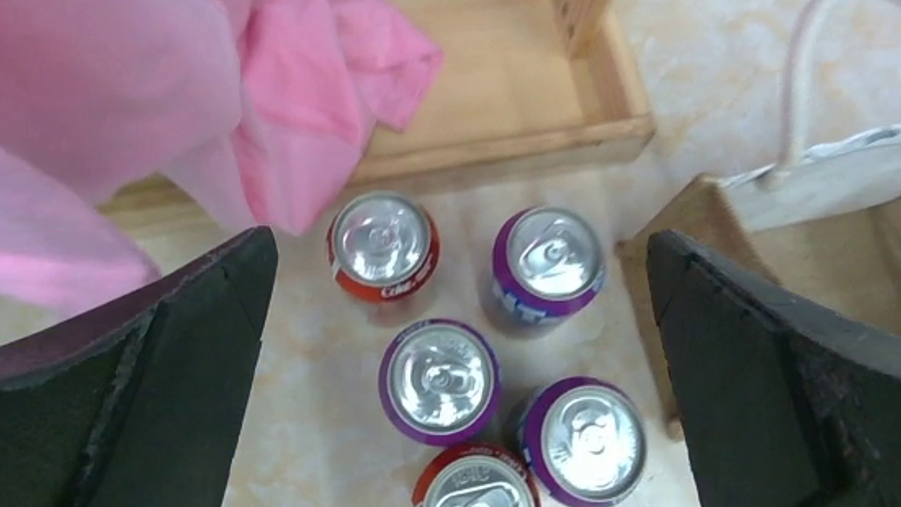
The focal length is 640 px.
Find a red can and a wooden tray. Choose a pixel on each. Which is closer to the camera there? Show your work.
Red can: pixel (381, 246), depth ≈ 35.1 cm
Wooden tray: pixel (465, 17), depth ≈ 54.4 cm
Depths: 35.1 < 54.4
Closer to the camera: red can
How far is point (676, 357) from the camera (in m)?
0.13
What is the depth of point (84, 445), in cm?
7.5
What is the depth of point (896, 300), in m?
0.47
